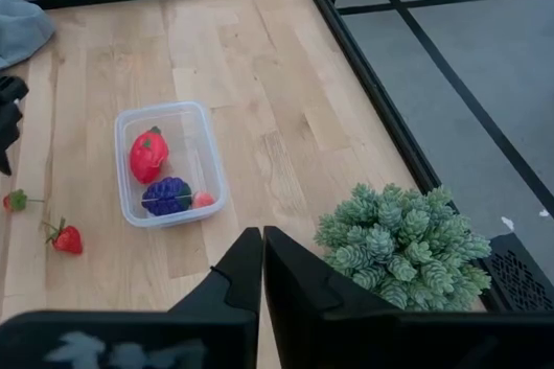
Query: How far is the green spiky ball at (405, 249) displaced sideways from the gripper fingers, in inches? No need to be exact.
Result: 6 inches right
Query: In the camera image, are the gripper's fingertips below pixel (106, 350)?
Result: No
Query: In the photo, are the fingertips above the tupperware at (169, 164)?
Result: No
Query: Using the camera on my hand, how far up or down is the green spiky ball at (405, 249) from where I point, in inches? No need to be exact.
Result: 4 inches down
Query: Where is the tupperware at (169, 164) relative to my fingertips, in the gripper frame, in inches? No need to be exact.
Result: 4 inches left, 3 inches down, 14 inches forward
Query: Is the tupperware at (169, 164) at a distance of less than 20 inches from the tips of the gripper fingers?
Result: Yes
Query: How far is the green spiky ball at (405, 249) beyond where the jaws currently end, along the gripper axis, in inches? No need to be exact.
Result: 6 inches
